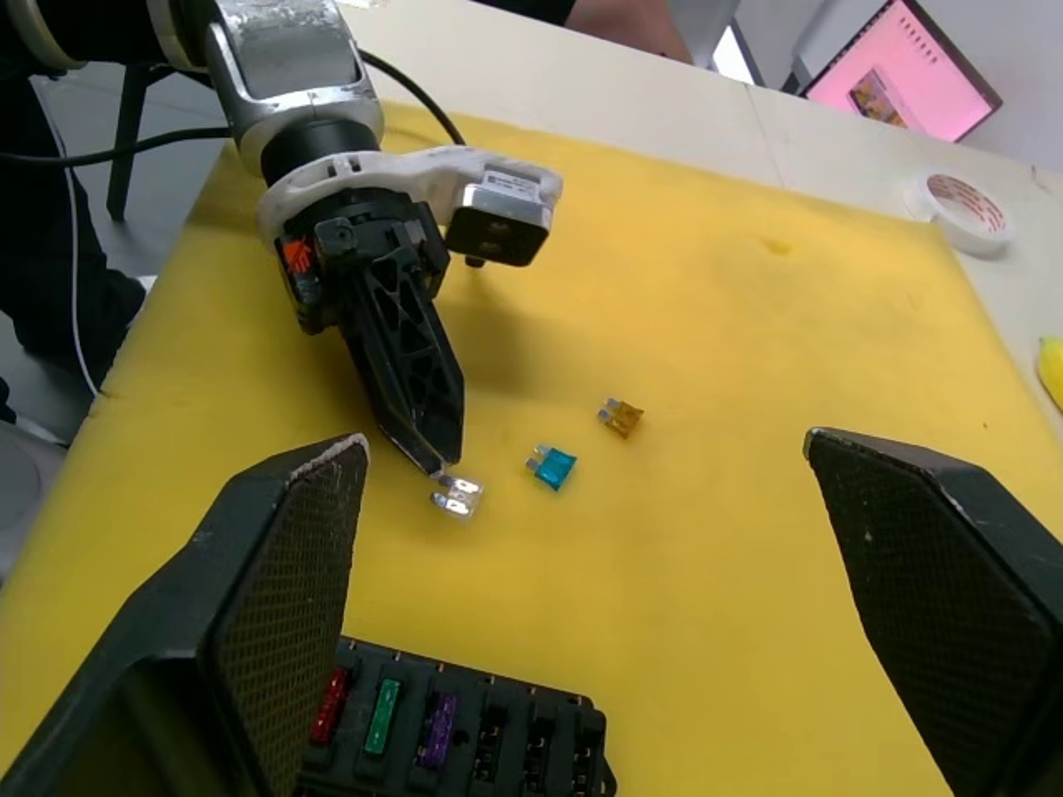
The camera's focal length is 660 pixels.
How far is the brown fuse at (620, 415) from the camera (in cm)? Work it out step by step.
True size ≈ 1.9 cm
Edges: (603, 403), (635, 426)
Size in pixels = √((635 - 603)² + (426 - 403)²) = 39 px
Depth = focal length × true size / size in pixels = 660 × 1.9 / 39 = 32.2 cm
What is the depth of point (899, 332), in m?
0.42
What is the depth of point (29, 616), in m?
0.20
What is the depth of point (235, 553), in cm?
6.4
